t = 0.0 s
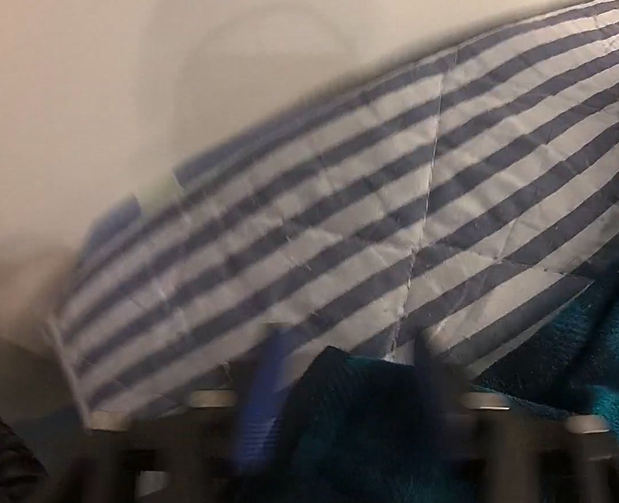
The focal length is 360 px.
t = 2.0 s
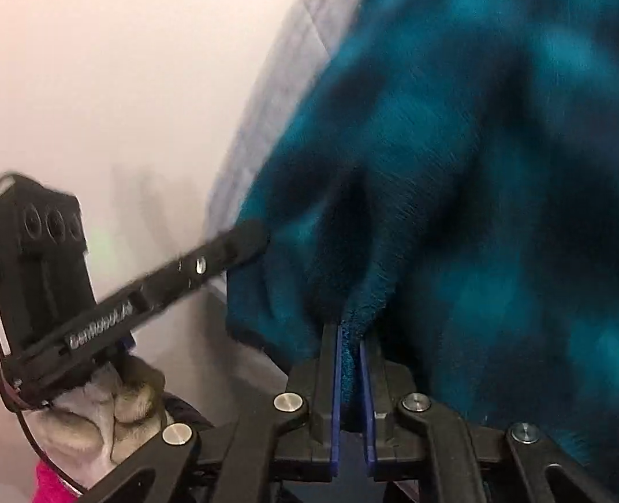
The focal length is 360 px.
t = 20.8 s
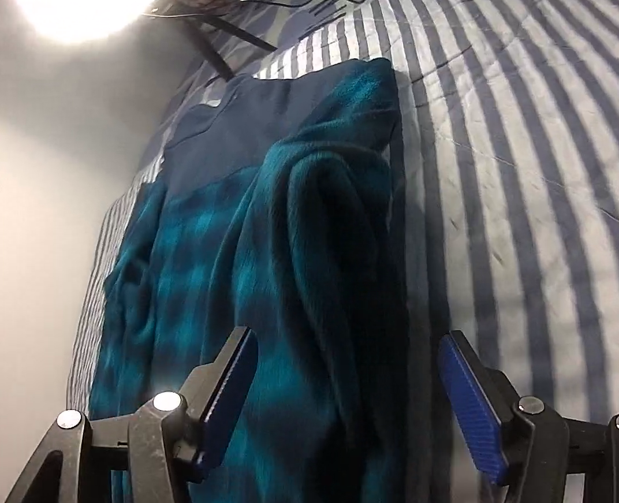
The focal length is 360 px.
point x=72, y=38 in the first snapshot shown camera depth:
0.105 metres
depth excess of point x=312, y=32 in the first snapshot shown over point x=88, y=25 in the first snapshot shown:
0.048 metres
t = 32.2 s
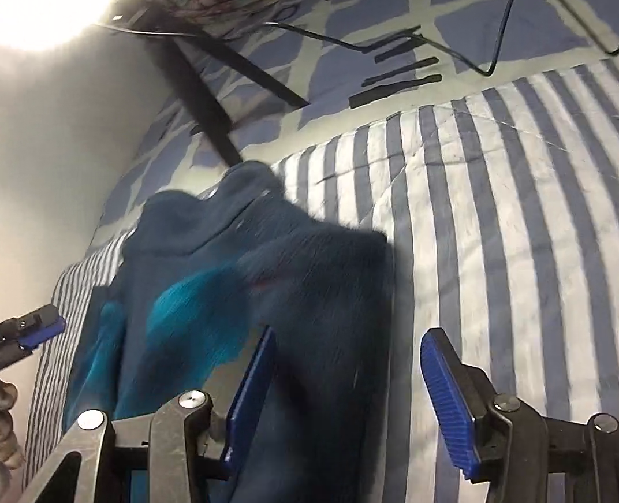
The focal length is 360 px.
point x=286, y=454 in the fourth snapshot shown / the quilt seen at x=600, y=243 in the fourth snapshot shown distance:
0.157 metres
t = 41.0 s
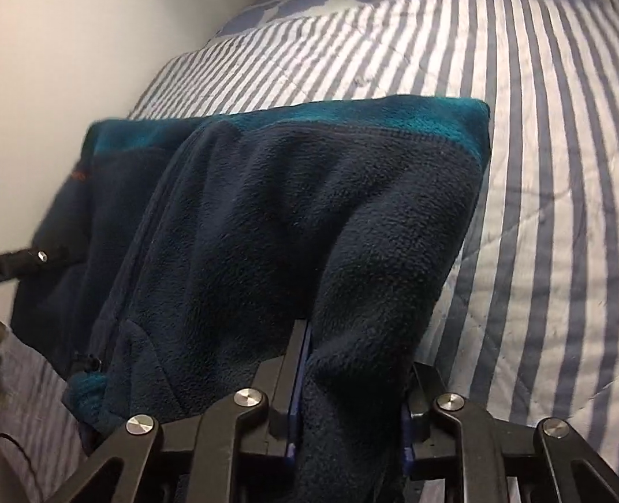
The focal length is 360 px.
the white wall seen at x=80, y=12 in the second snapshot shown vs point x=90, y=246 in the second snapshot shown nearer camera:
The white wall seen at x=80, y=12 in the second snapshot shown
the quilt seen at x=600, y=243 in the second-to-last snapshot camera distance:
0.117 metres
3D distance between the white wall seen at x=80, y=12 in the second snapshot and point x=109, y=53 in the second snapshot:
0.055 metres
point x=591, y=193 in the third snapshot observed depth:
0.126 metres
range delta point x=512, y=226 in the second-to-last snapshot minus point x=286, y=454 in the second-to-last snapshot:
0.031 metres
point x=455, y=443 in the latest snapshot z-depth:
0.065 metres
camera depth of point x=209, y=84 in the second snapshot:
0.319 metres
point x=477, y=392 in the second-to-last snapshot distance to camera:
0.078 metres
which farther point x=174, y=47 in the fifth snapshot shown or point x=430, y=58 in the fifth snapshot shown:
Point x=174, y=47 in the fifth snapshot shown
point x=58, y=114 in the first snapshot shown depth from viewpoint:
0.131 metres
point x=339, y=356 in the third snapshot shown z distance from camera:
0.131 metres
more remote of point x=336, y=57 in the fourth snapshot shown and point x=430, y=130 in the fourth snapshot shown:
Point x=336, y=57 in the fourth snapshot shown
